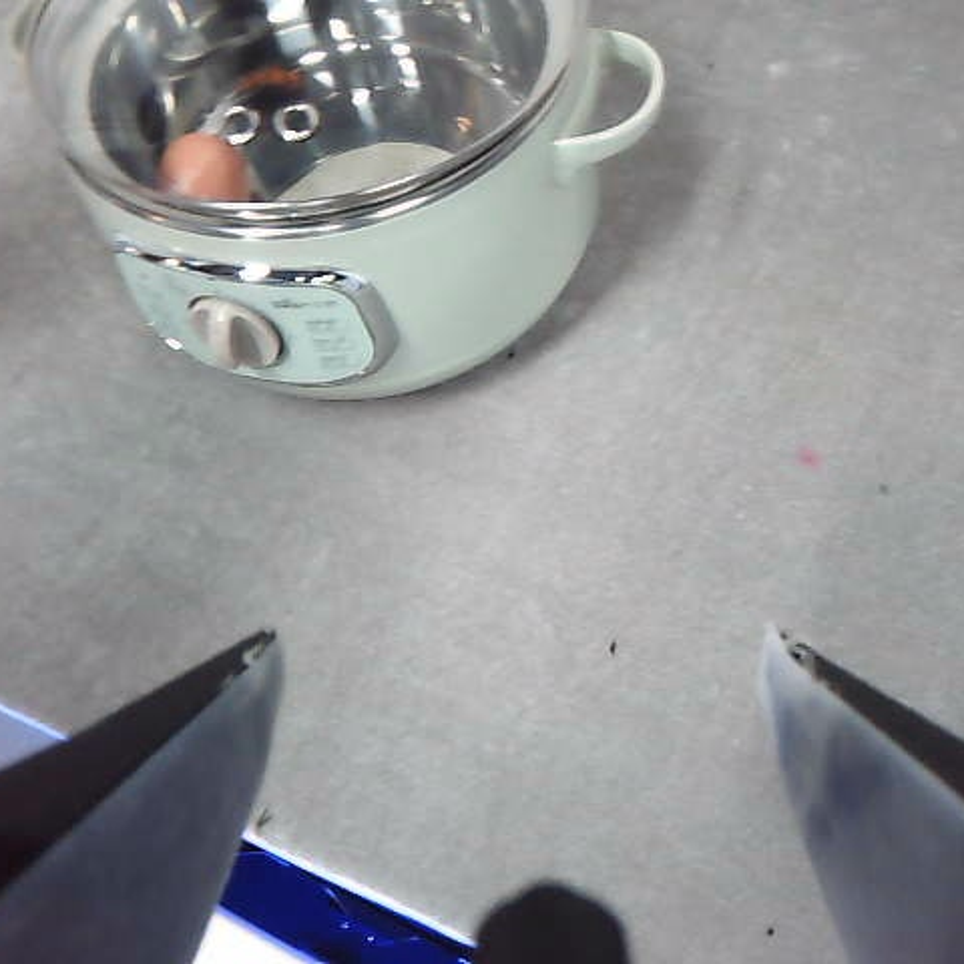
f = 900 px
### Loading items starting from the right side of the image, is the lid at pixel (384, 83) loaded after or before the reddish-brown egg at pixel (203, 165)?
Before

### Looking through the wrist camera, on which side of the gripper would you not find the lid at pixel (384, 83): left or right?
Right

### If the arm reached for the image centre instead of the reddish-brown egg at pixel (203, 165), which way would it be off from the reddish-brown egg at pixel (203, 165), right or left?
Right

